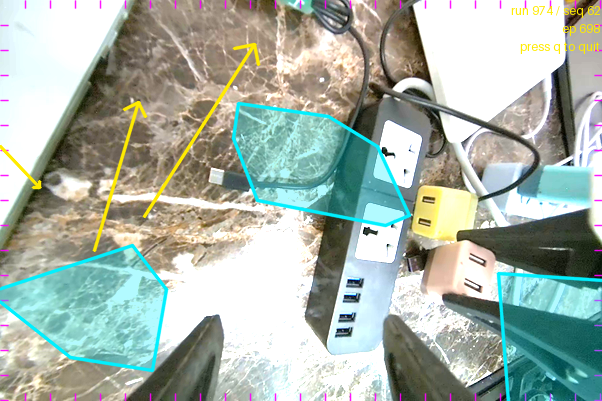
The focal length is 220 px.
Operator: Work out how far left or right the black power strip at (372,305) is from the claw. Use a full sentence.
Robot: For the fingers to line up with the black power strip at (372,305), the hand should shift 49 millimeters right.
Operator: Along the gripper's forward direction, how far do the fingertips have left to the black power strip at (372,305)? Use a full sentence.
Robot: Ignoring sideways offset, the black power strip at (372,305) is ahead of the fingertips along the gripper's pointing direction by 43 millimeters.
